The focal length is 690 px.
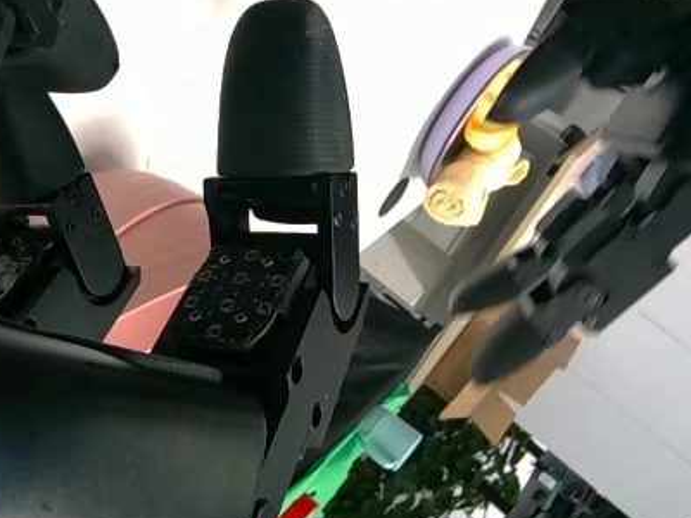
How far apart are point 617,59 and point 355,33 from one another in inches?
11.30

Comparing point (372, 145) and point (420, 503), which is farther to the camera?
point (420, 503)

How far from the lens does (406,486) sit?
13.546 feet

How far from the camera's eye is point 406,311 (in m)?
1.28

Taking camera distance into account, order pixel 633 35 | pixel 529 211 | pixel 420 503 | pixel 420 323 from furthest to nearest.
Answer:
1. pixel 420 503
2. pixel 529 211
3. pixel 420 323
4. pixel 633 35

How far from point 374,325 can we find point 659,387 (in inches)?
58.34

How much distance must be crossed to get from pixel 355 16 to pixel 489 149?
0.984 feet

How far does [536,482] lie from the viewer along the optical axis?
4.18 m

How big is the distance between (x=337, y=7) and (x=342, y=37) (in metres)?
0.04

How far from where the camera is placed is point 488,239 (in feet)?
7.02

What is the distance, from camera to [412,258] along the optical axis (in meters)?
2.39

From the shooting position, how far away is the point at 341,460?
1.18 m

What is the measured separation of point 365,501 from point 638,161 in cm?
422.9

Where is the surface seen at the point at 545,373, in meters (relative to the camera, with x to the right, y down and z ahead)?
(0.662, 0.383, 2.353)

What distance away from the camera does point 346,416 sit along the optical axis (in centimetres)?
109.0

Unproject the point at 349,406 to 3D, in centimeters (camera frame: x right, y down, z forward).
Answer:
(0.5, 23.6, 110.4)

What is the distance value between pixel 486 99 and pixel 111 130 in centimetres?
48.0

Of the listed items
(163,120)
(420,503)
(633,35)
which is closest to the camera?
(633,35)

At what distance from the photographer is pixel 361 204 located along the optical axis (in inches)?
29.09

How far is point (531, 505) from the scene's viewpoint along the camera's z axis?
4.24 metres

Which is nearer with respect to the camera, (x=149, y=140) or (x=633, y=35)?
(x=633, y=35)

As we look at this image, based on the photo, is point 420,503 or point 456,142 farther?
point 420,503

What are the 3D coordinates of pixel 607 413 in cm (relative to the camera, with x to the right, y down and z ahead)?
(89.3, 52.9, 243.0)
